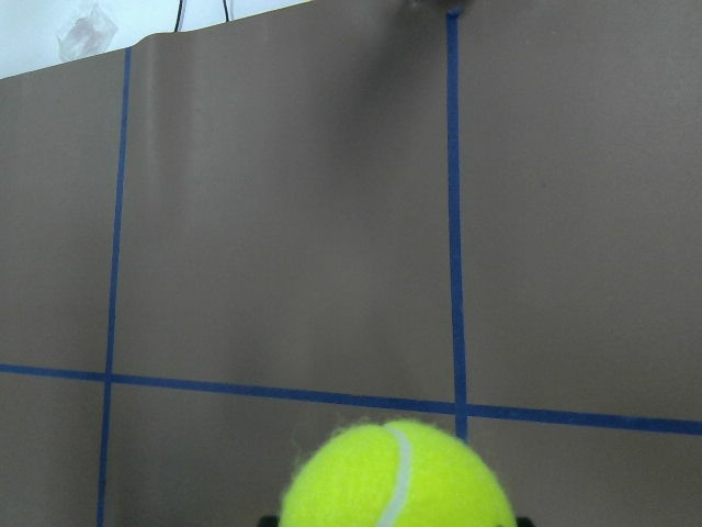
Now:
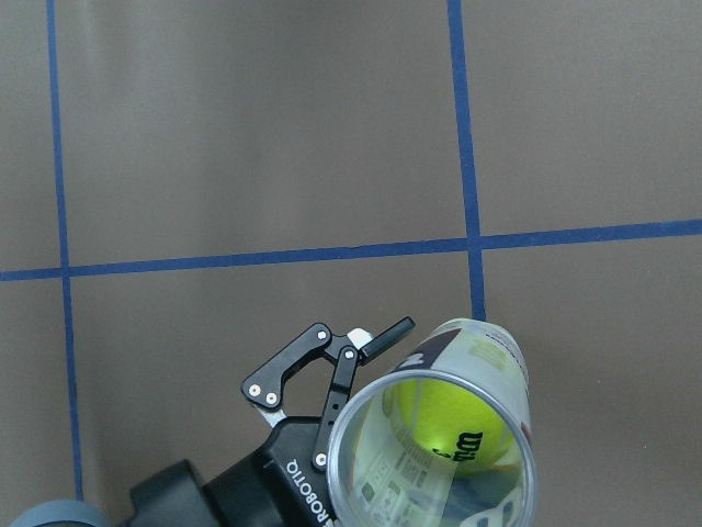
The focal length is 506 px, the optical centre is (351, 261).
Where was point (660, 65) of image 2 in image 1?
[631, 275]
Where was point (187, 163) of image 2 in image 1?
[220, 298]
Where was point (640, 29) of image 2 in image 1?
[614, 241]
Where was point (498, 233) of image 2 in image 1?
[482, 403]
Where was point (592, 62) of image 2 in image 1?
[572, 263]
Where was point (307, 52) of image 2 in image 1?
[330, 219]
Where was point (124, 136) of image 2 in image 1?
[171, 267]
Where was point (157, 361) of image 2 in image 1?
[177, 471]
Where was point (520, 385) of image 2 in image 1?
out of view
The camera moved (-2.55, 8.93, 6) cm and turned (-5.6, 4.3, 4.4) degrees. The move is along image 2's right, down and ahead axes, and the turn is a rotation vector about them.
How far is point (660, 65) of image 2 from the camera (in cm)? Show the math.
In image 1: (631, 275)
Lens distortion: small
With the camera's turn undone = (631, 275) rotated by (5.6, -4.3, -4.4) degrees = (583, 206)
Disparity in y = 206 - 65 = 141 px
Pixels from centre = 206 - 261 = -55 px
Depth = (focal length × move down - pixels from centre × move ahead) / disparity = (506 × 8.93 - (-55) × 6) / 141 = (4518.58 - (-330)) / 141 = 4848.58 / 141 = 34.4 cm
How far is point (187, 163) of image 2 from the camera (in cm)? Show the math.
In image 1: (220, 298)
Lens distortion: small
With the camera's turn undone = (220, 298) rotated by (5.6, -4.3, -4.4) degrees = (181, 260)
Disparity in y = 260 - 163 = 97 px
Pixels from centre = 260 - 261 = -1 px
Depth = (focal length × move down - pixels from centre × move ahead) / disparity = (506 × 8.93 - (-1) × 6) / 97 = (4518.58 - (-6)) / 97 = 4524.58 / 97 = 46.6 cm
